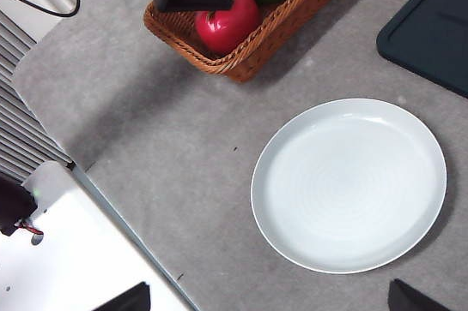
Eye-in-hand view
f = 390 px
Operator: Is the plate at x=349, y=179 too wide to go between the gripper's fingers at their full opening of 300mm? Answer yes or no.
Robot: no
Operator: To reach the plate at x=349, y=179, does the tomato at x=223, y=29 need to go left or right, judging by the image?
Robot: right
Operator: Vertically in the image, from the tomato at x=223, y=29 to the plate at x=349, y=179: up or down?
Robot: down
